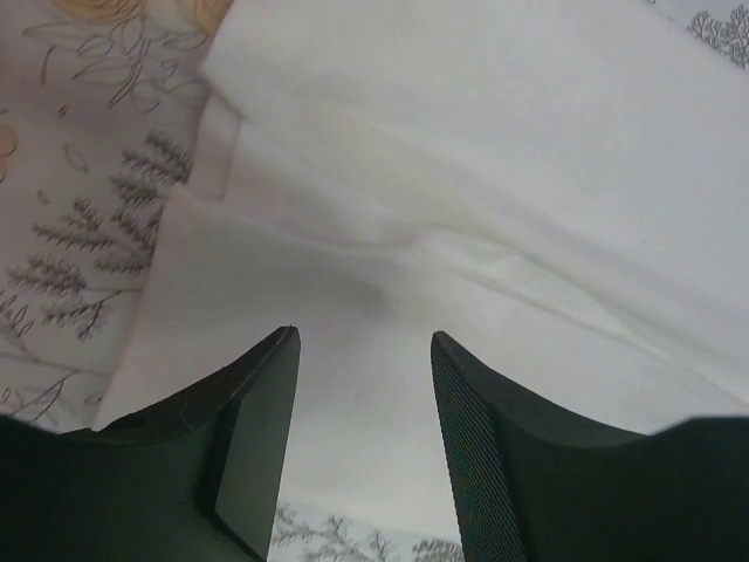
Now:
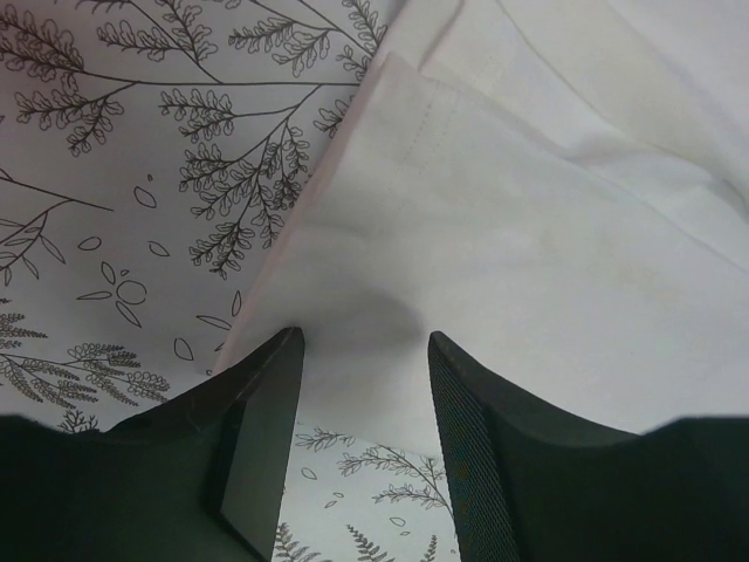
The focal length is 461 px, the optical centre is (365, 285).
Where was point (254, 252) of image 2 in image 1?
hidden
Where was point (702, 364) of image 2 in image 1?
hidden
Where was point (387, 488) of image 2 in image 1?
out of view
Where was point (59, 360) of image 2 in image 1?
hidden
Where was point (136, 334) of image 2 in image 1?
hidden
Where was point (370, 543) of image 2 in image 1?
out of view
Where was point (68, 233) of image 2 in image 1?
[78, 393]
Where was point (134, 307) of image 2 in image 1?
hidden
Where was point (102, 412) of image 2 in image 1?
hidden
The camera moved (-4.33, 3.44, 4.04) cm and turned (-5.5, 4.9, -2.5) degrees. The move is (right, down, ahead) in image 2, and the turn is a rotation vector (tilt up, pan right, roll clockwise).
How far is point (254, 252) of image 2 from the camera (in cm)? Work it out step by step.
In image 1: hidden, so can't triangulate
Depth ≈ 14.0 cm
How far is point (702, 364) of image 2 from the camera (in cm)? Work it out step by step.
In image 1: hidden, so can't triangulate
Depth ≈ 20.2 cm
